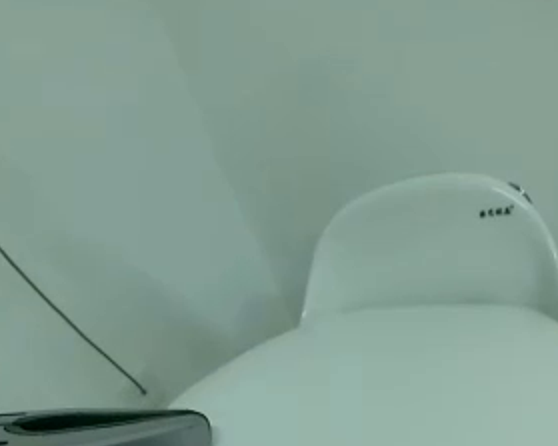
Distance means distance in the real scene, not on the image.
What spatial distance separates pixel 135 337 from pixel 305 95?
0.710 m

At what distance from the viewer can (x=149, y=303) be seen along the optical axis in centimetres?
66.2

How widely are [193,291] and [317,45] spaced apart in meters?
0.685

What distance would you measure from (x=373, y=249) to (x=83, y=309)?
1.857 ft

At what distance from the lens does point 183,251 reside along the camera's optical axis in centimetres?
78.1

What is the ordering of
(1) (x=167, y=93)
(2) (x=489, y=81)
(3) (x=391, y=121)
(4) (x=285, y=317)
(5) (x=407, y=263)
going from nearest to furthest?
(5) (x=407, y=263) → (2) (x=489, y=81) → (3) (x=391, y=121) → (1) (x=167, y=93) → (4) (x=285, y=317)

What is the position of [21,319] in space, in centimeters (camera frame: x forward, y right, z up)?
(44.4, -47.2, -13.7)

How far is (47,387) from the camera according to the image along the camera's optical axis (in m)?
0.431

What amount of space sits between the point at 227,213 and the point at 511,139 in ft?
2.516

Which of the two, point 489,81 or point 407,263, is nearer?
point 407,263

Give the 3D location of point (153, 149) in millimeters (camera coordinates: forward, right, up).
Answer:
(788, -320, 200)

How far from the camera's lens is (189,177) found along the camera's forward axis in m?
0.861

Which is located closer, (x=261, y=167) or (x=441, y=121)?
(x=441, y=121)

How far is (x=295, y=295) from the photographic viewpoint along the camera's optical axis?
1029mm

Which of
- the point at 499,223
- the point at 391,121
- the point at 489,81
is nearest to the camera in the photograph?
the point at 499,223

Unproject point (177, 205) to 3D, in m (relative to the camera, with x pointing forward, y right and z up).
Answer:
(0.804, -0.266, 0.054)

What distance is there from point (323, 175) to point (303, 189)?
75 millimetres

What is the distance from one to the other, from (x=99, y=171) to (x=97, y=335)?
35.7cm

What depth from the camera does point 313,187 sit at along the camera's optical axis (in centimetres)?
86.7

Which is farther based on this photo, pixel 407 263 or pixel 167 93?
pixel 167 93

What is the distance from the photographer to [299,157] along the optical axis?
0.858 metres

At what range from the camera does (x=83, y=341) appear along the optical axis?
51.8 centimetres

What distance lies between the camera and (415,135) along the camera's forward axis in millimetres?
694
